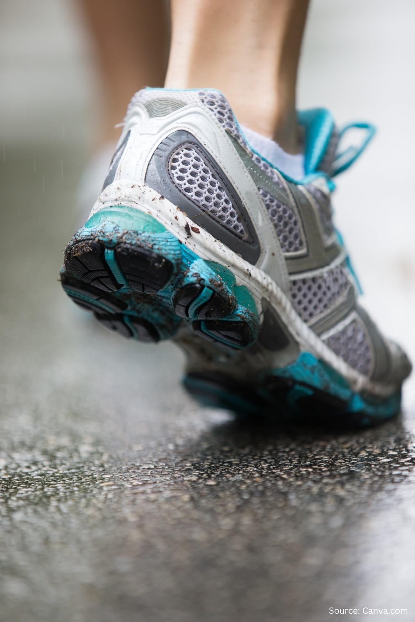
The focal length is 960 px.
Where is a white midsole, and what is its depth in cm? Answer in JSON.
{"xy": [237, 267], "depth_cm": 52.7}
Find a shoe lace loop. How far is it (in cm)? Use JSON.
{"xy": [352, 149], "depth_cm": 67.2}
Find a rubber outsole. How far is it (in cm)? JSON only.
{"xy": [205, 305], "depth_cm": 50.7}
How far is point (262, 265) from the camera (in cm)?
54.5
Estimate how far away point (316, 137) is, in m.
0.622
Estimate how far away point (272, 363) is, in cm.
56.7
